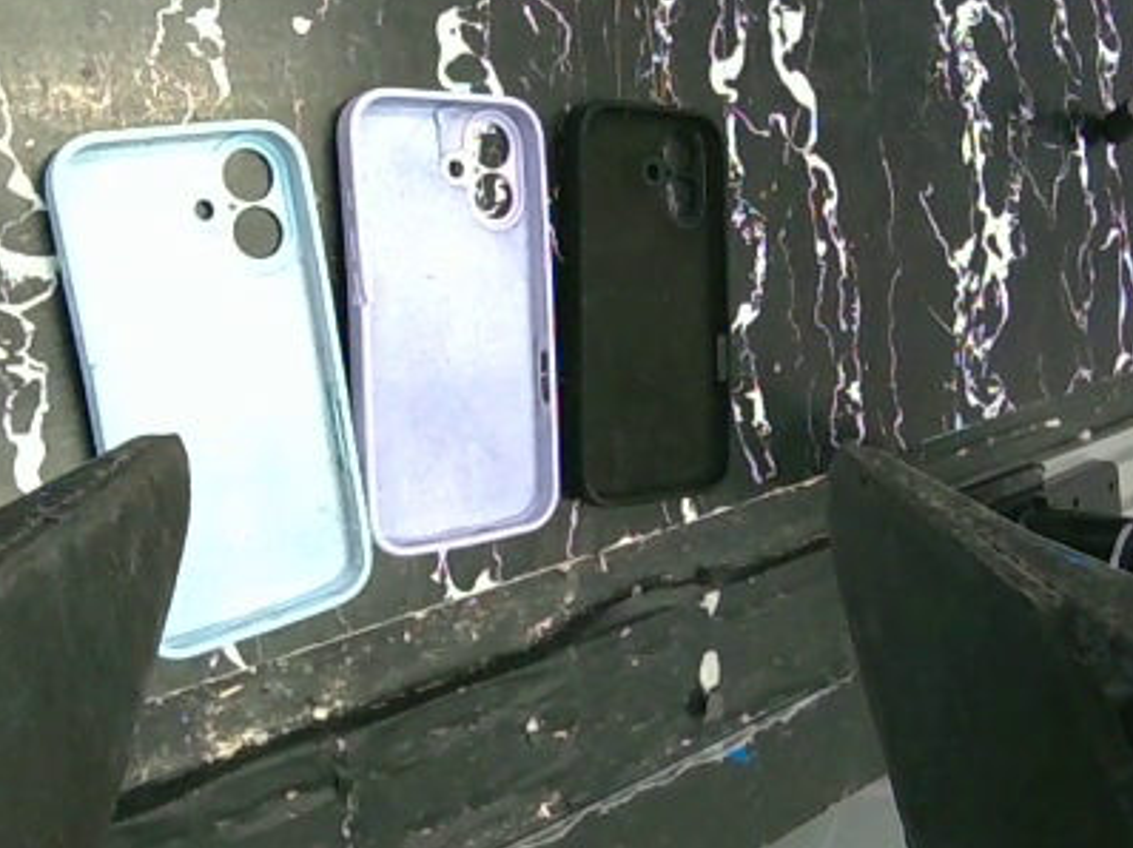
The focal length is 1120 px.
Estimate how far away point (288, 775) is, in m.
0.35
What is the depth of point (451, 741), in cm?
38.9
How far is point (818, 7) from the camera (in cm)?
49.4
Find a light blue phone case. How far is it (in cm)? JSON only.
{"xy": [209, 340], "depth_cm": 33.1}
